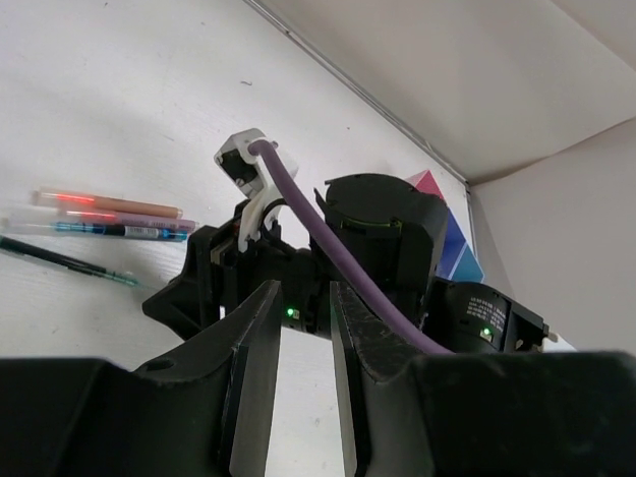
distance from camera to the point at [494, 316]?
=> 9.7 inches or so.
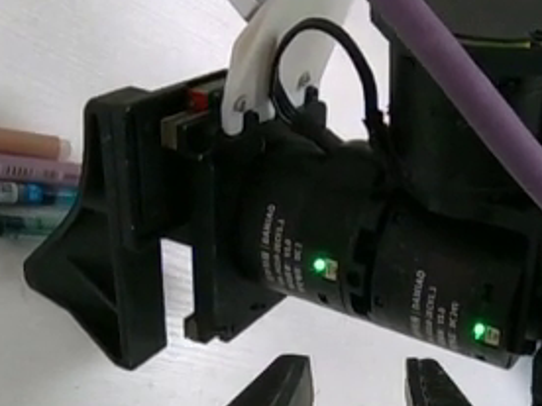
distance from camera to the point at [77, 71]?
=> 15.4 inches or so.
